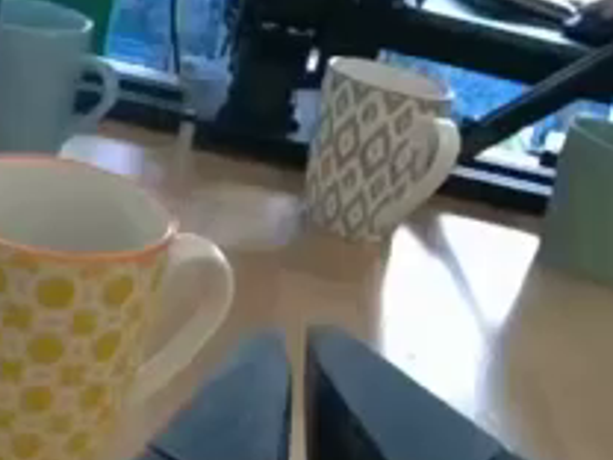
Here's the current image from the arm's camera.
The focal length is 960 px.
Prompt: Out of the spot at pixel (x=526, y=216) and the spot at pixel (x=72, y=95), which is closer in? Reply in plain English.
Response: The spot at pixel (x=72, y=95) is closer.

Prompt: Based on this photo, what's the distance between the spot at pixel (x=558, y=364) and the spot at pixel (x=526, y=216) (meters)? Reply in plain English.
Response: ~0.253 m

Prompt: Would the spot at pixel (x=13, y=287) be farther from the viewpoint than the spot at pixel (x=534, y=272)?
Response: No

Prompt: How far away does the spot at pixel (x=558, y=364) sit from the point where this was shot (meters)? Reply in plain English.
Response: It's 0.555 m away.

